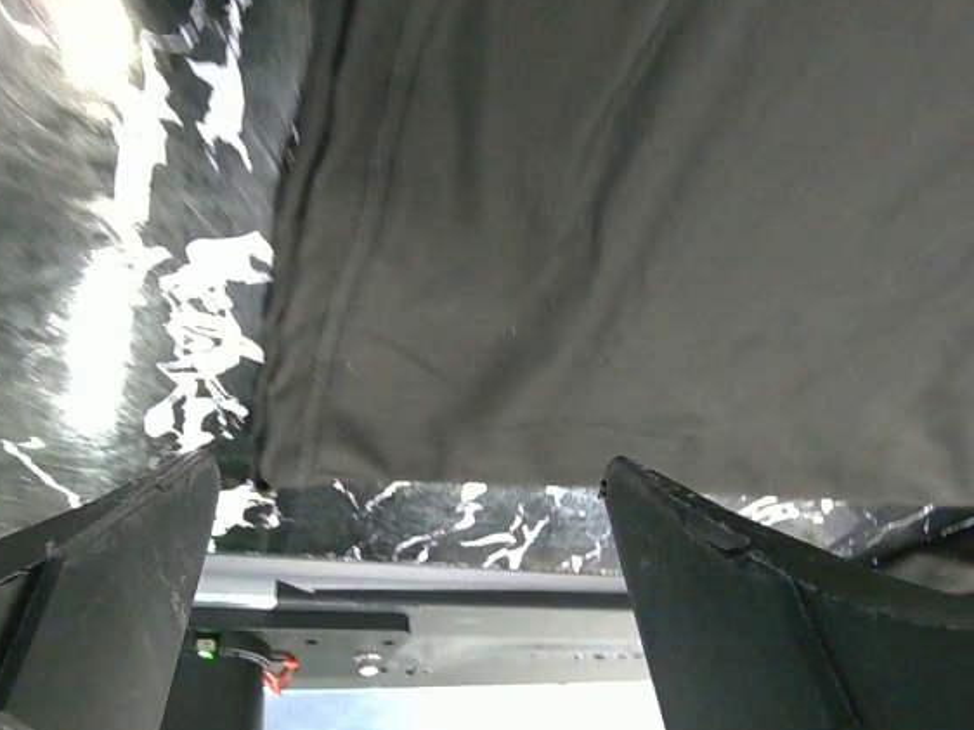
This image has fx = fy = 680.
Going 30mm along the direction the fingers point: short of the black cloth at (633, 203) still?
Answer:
Yes
